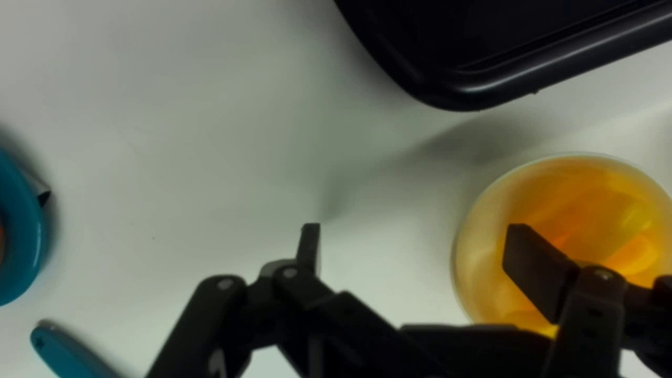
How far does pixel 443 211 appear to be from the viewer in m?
0.181

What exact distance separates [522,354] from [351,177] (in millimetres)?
109

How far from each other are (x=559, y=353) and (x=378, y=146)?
11.6cm

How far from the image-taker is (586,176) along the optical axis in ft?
0.506

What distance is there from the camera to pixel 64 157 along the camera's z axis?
191 mm

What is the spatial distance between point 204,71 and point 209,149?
0.117 feet

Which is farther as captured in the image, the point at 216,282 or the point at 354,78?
the point at 354,78

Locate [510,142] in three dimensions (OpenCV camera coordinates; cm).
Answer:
(7.7, -2.1, 17.2)

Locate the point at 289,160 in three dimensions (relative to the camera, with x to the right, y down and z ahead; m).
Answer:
(-0.023, -0.014, 0.182)

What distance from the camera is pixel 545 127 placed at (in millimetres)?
169

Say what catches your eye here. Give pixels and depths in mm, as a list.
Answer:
- bowl (474, 256): 177 mm
- table (183, 183): 189 mm
- black tray (499, 48): 161 mm
- teal handle (67, 351): 208 mm

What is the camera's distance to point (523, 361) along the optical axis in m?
0.085

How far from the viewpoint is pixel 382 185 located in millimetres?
181

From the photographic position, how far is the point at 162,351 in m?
0.087

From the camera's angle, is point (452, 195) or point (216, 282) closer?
point (216, 282)

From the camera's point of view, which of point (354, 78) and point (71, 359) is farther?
point (71, 359)

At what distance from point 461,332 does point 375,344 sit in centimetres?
2.6

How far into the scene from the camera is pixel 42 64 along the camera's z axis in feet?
0.592
